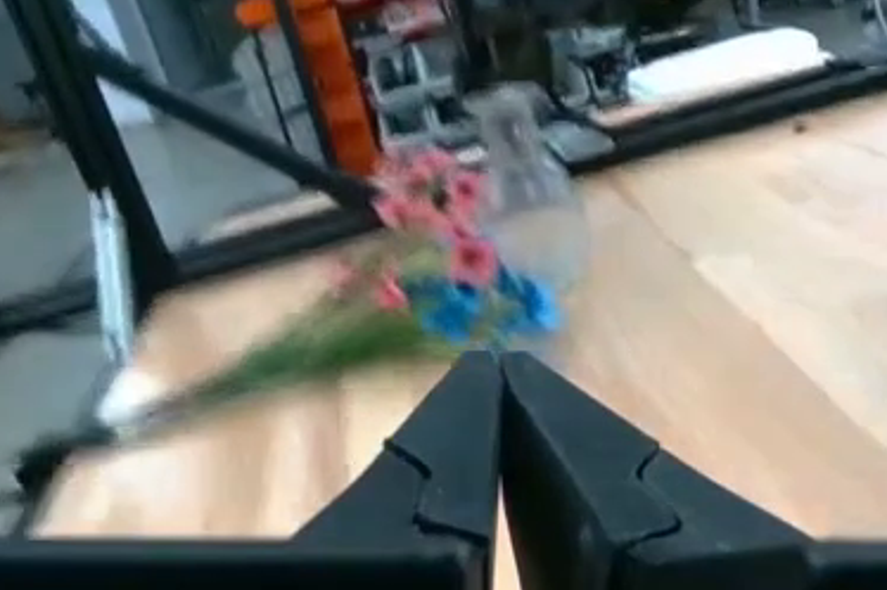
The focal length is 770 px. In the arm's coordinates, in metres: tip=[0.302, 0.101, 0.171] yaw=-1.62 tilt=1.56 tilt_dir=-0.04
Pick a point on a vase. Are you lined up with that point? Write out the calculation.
Vase: at (532, 207)
Where the gripper would land if it went straight down: below the picture
Gap right in the picture ≈ 0.031 m
Gap up in the picture ≈ 0.386 m
Picture right, in the arm's axes = (cos(yaw), sin(yaw)) = (cos(-1.62), sin(-1.62)) = (-0.049, -0.999)
Picture up, in the arm's axes = (-sin(yaw), cos(yaw)) = (0.999, -0.049)
Move = gap right × picture right + gap up × picture up = 0.031 × (-0.049, -0.999) + 0.386 × (0.999, -0.049) = (0.384, -0.050) m
Goal = tip + move = (0.302, 0.101) + (0.384, -0.050) = (0.686, 0.051) m
Distance to move = √(0.384² + (-0.050)²) = 0.387 m
Lined up (within 0.02 m)? 0.387 ≥ 0.02, so no
